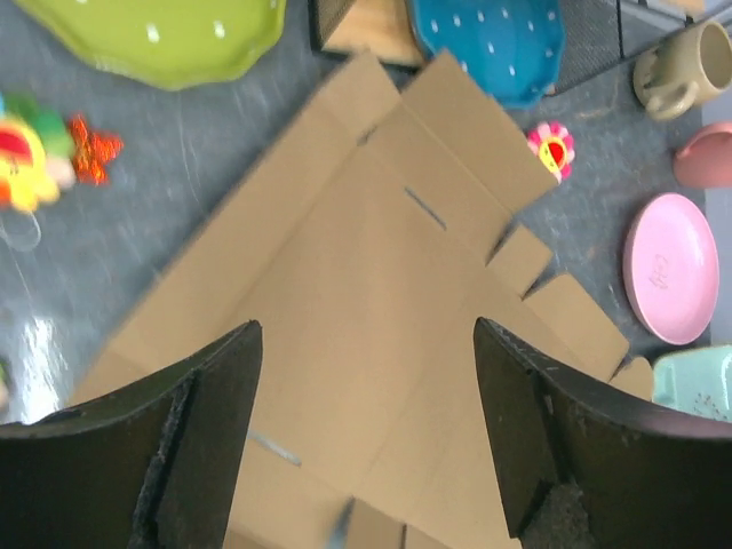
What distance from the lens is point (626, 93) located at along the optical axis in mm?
604

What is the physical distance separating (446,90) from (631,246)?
12.42 inches

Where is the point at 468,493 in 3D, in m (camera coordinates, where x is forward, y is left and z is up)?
(0.447, -0.096, -0.219)

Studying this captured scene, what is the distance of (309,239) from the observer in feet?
1.257

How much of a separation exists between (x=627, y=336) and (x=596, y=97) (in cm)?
31.3

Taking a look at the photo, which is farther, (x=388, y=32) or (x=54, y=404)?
(x=388, y=32)

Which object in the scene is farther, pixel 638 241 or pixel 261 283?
pixel 638 241

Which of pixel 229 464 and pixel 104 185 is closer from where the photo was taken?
pixel 229 464

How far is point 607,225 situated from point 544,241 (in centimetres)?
12.0

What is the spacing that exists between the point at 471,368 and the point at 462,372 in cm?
1.2

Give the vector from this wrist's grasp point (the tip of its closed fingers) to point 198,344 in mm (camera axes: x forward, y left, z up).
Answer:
(189, 130, -33)

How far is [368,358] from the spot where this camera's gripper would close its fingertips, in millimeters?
261

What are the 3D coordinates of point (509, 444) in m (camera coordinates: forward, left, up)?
(0.115, -0.035, -0.043)

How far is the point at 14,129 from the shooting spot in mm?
273

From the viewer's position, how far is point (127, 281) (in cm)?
31.8

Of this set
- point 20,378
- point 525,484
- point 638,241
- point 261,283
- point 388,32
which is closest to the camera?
point 525,484

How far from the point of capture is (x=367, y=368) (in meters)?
0.403

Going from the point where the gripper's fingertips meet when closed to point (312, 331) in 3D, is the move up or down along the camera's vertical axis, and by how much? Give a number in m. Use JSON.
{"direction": "down", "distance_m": 0.028}

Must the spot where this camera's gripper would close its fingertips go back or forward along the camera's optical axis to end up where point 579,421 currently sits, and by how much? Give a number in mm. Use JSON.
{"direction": "back", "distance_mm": 73}

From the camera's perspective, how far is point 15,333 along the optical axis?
287 mm

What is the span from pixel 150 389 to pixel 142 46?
0.321 meters

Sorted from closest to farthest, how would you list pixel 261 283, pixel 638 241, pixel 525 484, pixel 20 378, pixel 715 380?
pixel 525 484, pixel 20 378, pixel 261 283, pixel 638 241, pixel 715 380

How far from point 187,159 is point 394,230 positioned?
0.614 ft

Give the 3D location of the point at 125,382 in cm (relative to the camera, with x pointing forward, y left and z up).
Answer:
(31.2, 17.4, -7.5)

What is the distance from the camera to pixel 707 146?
59.0cm

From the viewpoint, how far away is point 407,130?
1.423ft

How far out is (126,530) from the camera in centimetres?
7.1
